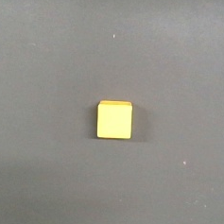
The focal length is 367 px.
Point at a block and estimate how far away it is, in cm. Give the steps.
Location: (113, 120)
Endpoints: (113, 138), (115, 100)
Size in pixels = √((115 - 113)² + (138 - 100)²) = 38 px
True size ≈ 5.7 cm
Depth = focal length × true size / size in pixels = 367 × 5.7 / 38 = 55.1 cm
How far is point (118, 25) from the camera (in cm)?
56.6
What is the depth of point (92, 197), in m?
0.624
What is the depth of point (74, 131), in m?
0.601
